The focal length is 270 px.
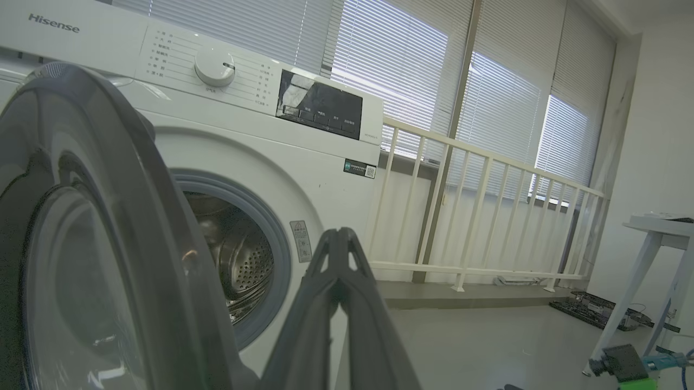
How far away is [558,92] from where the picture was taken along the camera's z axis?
1766 mm

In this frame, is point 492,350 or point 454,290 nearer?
point 492,350

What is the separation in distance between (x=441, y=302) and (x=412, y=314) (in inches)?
8.40

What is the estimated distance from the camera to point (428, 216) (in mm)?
1453

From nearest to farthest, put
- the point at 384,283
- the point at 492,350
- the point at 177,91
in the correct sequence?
the point at 177,91 → the point at 492,350 → the point at 384,283

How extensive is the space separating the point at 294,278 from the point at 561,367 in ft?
4.144

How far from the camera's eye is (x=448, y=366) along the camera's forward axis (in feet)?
3.185

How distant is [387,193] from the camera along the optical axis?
4.520 feet

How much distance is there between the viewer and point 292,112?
41.9 centimetres

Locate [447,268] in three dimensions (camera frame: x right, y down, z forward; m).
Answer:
(0.572, 0.453, 1.503)

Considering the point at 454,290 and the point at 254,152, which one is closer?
the point at 254,152

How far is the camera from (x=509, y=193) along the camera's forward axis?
5.206ft

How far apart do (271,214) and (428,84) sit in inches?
50.55

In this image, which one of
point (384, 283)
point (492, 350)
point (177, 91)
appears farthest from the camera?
point (384, 283)

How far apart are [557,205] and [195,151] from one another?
2.138 metres

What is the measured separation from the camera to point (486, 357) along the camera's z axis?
3.451ft

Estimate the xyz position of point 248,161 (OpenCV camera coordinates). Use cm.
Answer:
(-14.8, -4.0, 40.3)

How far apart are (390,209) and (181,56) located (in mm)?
1171

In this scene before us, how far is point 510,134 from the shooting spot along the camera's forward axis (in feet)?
5.412

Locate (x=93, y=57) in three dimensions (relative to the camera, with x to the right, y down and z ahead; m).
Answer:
(-0.317, -0.165, 0.319)

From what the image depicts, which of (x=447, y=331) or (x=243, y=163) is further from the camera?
(x=447, y=331)

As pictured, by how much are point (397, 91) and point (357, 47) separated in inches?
11.36

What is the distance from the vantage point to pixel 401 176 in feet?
4.522
